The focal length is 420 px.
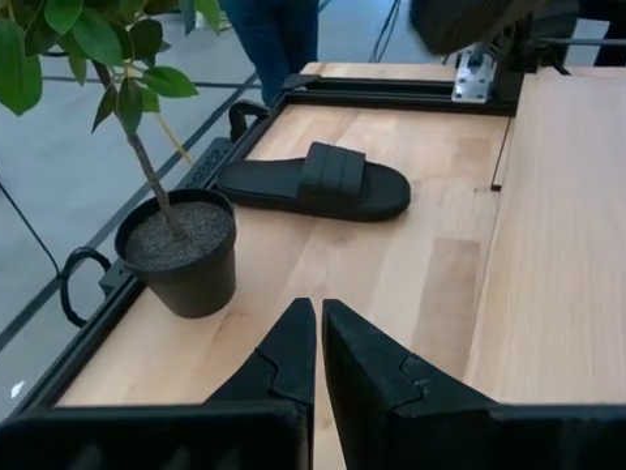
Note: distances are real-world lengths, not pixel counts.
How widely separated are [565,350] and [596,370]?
15 mm

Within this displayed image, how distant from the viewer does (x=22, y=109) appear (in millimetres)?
217

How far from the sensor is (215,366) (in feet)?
1.308

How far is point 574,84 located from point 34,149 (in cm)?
293.0

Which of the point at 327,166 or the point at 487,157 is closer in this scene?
the point at 327,166

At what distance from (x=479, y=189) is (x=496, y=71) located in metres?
0.227

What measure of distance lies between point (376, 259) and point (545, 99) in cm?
21.9

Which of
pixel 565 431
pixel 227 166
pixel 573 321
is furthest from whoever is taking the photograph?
pixel 227 166

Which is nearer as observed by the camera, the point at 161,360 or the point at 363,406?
the point at 363,406

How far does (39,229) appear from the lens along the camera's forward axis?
194.4 centimetres

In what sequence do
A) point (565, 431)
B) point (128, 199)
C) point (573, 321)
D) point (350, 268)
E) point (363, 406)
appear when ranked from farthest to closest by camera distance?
point (128, 199) → point (350, 268) → point (573, 321) → point (363, 406) → point (565, 431)

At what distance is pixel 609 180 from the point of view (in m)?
0.313

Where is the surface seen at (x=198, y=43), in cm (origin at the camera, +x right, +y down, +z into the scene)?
(-97.2, -162.0, 351.1)

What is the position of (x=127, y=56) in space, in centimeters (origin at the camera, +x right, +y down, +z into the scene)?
(-10.3, -9.8, 22.5)

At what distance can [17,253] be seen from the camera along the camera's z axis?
1.833 meters

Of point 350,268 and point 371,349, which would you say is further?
point 350,268

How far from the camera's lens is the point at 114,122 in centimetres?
266.5

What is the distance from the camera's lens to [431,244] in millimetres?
489

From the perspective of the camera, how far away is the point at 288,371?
0.217ft

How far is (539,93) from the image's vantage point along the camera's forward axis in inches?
15.79

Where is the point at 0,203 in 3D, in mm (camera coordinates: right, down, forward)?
(-1688, -174, 2131)

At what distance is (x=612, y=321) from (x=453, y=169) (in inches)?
14.80

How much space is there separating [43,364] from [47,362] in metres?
0.014
